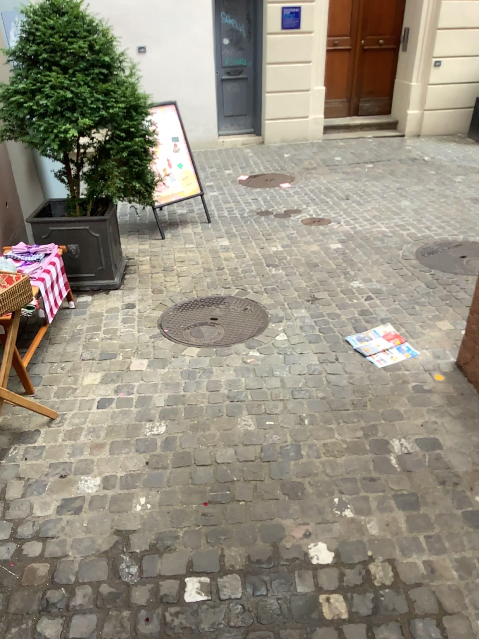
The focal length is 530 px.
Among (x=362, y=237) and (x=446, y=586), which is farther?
(x=362, y=237)

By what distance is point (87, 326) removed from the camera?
3371 mm

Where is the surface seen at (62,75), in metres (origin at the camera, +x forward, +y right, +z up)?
(3.29, -1.10, 1.48)

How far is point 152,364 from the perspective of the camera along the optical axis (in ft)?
9.75

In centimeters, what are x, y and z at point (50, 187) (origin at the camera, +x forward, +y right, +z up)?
(458, -163, 109)

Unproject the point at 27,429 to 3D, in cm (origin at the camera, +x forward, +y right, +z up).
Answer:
(251, -100, -55)

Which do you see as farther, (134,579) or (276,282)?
(276,282)

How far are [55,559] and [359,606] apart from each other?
1077 millimetres

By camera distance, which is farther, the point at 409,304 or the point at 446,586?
the point at 409,304

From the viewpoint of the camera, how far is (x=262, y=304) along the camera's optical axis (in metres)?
3.60

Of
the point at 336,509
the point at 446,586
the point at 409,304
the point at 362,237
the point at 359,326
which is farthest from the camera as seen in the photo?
the point at 362,237

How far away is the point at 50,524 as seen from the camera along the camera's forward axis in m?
2.04

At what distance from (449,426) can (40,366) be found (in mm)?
2175

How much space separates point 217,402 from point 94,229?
1.73 metres

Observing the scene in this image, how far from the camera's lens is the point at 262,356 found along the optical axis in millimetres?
3012

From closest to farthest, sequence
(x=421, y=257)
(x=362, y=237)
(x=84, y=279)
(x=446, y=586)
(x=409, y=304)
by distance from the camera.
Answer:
(x=446, y=586)
(x=409, y=304)
(x=84, y=279)
(x=421, y=257)
(x=362, y=237)

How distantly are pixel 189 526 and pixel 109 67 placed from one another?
2.90 meters

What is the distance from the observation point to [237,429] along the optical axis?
249 centimetres

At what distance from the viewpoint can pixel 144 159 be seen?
366cm

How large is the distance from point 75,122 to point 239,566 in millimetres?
2715

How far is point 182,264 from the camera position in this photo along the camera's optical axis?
168 inches

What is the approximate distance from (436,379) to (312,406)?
0.70 meters

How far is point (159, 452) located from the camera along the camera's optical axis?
7.77 feet
